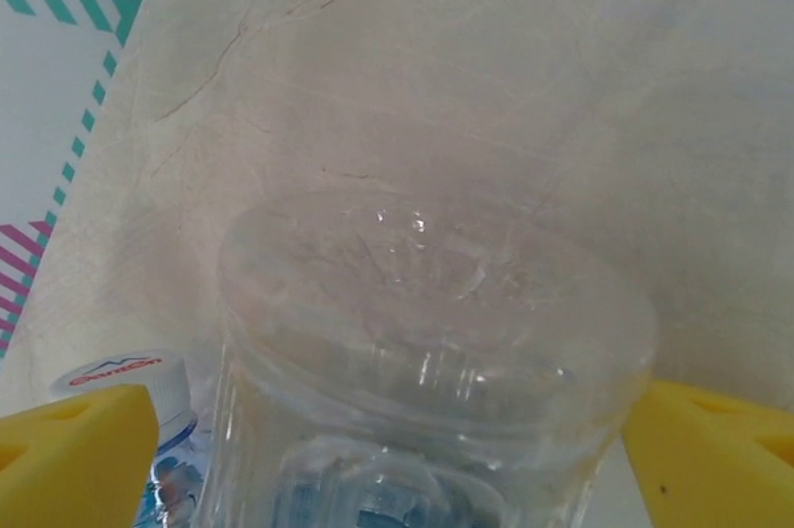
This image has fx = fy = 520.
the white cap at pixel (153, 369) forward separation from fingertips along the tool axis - 1.2 in.
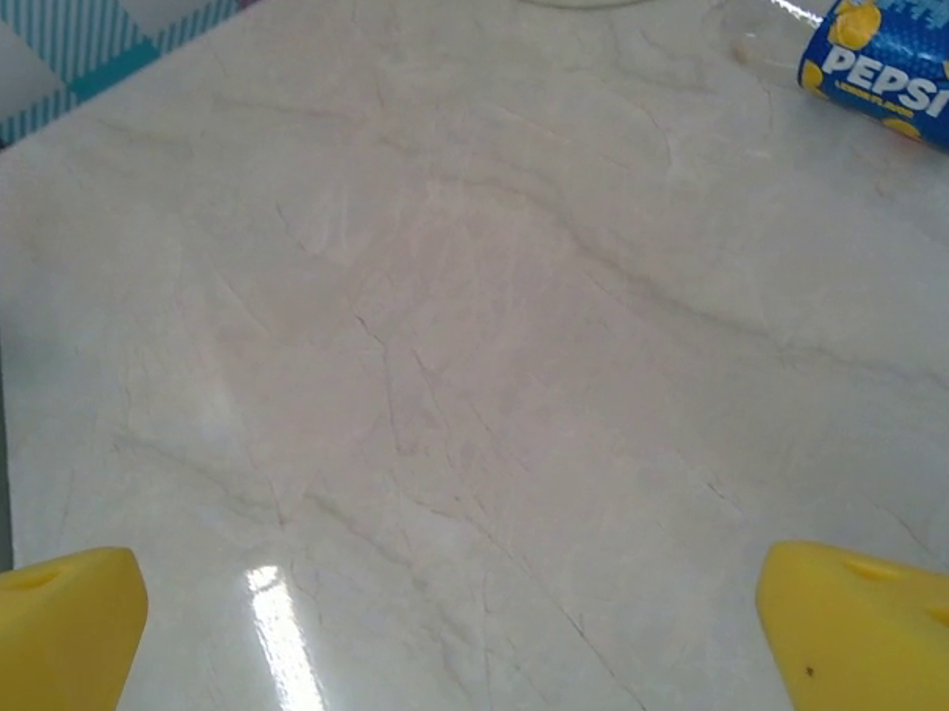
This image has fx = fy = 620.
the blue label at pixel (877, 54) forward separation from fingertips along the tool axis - 9.2 in.
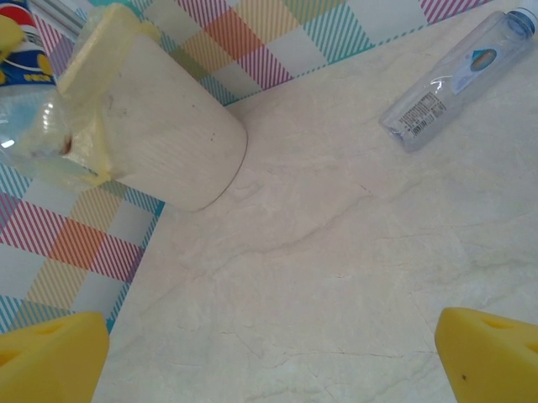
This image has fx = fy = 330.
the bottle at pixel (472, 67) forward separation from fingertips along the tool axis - 12.0 in.
